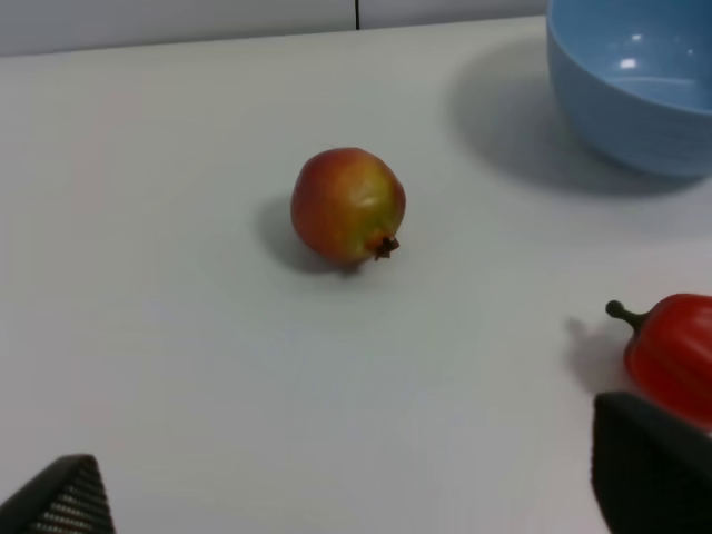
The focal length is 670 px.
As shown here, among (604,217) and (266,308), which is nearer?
(266,308)

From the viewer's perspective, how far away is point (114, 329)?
389 mm

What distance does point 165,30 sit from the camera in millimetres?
597

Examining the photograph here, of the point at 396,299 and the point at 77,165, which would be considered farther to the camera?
the point at 77,165

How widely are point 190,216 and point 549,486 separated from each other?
0.904ft

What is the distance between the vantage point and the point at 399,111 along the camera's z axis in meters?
0.525

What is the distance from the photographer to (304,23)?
0.614 m

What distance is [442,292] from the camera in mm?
406

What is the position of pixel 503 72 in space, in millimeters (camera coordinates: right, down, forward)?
(117, -164, 561)

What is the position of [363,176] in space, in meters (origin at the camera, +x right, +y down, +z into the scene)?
(0.001, -0.051, 0.363)

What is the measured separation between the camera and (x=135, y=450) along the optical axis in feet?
1.119

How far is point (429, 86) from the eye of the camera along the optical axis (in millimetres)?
548

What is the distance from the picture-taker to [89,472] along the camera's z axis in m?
0.114

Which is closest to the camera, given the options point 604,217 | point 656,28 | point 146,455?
point 146,455

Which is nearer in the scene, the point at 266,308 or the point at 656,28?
the point at 266,308

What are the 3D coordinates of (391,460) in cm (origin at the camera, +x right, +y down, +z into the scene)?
(1.4, 9.4, 33.6)

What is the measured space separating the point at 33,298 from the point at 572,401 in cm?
31.3

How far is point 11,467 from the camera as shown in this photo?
0.335 metres

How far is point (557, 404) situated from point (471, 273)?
98 mm

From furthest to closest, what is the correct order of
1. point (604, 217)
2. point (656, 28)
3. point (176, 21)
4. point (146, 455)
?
point (176, 21) → point (656, 28) → point (604, 217) → point (146, 455)

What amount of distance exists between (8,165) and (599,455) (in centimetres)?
47.6

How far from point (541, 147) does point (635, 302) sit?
14.9cm

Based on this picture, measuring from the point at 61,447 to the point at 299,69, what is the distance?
35.3cm
